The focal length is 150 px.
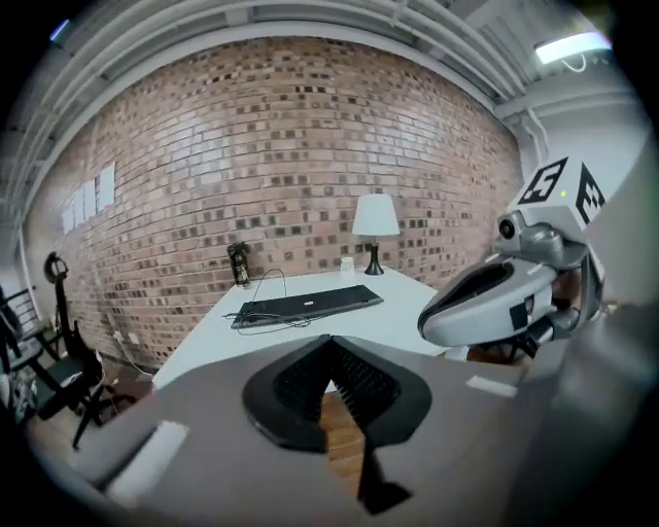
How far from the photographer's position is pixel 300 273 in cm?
78.6

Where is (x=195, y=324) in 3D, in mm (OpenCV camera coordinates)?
(-791, 378, 718)

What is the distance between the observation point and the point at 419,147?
773 millimetres

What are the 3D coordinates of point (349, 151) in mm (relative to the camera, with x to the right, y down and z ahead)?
(109, -569, 706)

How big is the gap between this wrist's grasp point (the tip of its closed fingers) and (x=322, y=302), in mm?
359

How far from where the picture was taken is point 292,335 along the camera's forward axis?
0.344 m

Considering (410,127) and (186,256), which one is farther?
(410,127)

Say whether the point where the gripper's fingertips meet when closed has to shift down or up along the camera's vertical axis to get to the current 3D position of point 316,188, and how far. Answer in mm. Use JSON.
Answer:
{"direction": "up", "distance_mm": 408}

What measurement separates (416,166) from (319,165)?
23.69 inches

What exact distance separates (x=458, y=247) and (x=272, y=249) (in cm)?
130.2

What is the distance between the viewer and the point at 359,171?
739 millimetres

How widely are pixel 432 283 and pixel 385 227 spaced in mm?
705

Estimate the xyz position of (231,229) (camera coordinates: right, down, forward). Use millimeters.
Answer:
(-470, -157, 673)

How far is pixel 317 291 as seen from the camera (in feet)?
1.909

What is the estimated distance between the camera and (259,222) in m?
0.697

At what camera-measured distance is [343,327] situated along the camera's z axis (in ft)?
1.189

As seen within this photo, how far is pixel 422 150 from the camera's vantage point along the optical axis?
781mm

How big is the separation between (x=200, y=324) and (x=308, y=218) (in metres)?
0.614

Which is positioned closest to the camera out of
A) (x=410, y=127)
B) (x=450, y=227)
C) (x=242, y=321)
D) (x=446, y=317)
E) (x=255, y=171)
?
(x=446, y=317)

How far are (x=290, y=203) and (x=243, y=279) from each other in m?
0.419

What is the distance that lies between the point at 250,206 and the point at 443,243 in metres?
1.214

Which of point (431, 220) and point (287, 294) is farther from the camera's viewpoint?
point (431, 220)

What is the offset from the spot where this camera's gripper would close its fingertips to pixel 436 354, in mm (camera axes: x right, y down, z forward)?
(205, 132, 135)

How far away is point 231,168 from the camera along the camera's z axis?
2.005 feet

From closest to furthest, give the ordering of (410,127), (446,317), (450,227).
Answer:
(446,317) → (410,127) → (450,227)

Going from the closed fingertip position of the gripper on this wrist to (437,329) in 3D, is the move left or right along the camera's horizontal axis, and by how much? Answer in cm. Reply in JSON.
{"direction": "right", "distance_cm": 6.1}
